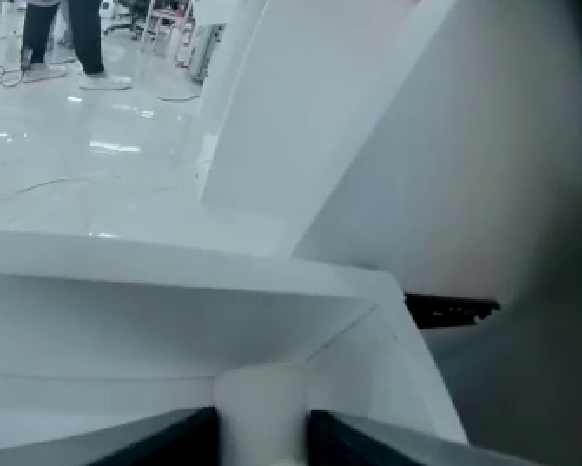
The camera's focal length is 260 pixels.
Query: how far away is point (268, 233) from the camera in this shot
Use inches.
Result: It's about 33.4 inches away.
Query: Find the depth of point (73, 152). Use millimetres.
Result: 705 millimetres from the camera.
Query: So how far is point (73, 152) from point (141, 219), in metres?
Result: Approximately 0.405 metres.
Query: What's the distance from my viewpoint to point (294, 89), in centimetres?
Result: It's roughly 64.5 centimetres from the lens.
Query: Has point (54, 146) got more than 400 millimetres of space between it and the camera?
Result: Yes.
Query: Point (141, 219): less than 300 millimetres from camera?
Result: No.
